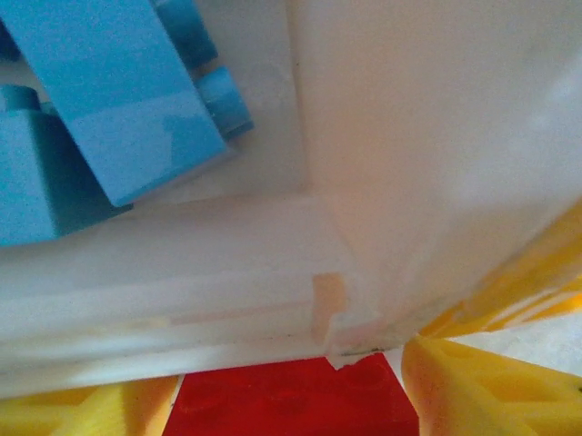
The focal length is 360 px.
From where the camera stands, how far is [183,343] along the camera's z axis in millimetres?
57

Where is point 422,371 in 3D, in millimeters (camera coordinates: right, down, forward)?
(30, 34, 78)

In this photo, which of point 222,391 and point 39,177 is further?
point 222,391

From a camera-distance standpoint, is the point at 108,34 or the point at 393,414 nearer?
the point at 108,34

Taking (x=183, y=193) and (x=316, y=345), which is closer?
(x=316, y=345)

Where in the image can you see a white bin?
(427, 136)

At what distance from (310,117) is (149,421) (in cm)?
7.4

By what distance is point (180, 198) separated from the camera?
0.08 m

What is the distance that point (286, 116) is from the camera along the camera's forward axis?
82 mm

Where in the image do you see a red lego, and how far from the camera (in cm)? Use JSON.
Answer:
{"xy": [291, 404], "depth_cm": 7.0}

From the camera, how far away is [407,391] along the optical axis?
8.6 centimetres

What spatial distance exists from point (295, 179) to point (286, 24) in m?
0.03

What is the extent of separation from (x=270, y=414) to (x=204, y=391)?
16 millimetres

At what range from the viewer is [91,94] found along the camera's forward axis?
49mm

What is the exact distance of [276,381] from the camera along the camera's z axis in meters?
0.08

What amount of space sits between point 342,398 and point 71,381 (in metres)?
0.05

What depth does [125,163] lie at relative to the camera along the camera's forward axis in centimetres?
5.1

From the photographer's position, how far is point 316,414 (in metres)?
0.07

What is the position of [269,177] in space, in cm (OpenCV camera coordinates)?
(-0.4, -1.0, 8.4)
